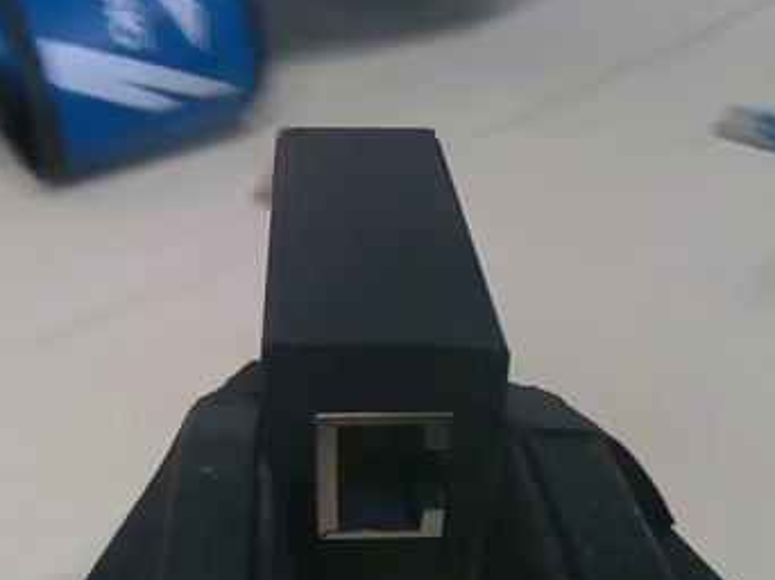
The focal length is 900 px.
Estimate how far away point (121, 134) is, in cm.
27.2
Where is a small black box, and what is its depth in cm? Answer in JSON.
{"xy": [384, 354], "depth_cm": 7.0}
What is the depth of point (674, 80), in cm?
34.1
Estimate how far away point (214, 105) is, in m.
0.28
